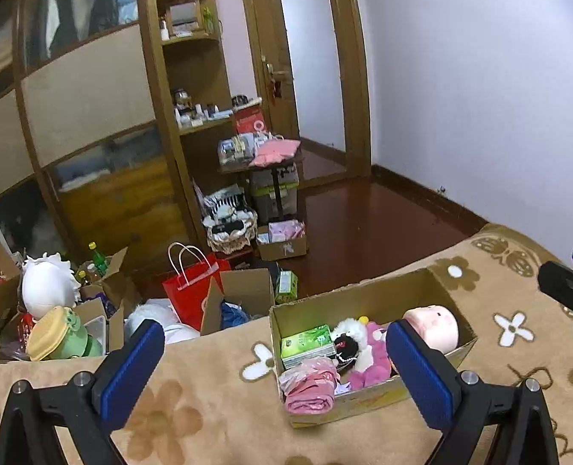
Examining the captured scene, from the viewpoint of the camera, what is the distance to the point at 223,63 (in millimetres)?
1147

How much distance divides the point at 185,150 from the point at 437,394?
55.42 inches

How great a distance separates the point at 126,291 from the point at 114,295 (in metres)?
0.11

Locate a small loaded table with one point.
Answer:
(272, 167)

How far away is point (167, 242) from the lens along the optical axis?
129.4 cm

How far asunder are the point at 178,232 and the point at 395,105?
173.6cm

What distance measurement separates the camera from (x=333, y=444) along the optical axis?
0.823 feet

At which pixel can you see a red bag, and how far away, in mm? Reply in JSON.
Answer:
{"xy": [194, 283], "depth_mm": 795}

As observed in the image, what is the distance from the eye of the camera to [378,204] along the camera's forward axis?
1.79 meters

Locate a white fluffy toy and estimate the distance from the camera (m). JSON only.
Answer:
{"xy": [348, 336], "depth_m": 0.335}

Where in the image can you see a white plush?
(47, 283)

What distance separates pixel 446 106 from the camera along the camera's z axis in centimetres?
127.0

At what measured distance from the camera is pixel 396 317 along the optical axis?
0.39 metres

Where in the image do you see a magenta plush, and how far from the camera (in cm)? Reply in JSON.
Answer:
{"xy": [373, 360], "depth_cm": 30.7}

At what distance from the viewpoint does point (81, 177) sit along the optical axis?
98.1 centimetres

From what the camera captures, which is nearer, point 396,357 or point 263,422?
point 396,357

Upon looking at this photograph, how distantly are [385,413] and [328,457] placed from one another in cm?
9.8

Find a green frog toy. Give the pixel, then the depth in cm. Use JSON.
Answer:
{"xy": [62, 338], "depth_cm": 45.5}

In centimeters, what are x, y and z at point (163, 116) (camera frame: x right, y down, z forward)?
(-50.8, -49.4, 94.5)

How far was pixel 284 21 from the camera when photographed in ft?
4.58

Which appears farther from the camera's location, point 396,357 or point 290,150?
point 290,150

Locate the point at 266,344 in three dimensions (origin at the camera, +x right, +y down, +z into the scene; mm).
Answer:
(-33, 185, 406)

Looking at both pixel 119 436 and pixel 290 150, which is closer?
pixel 119 436
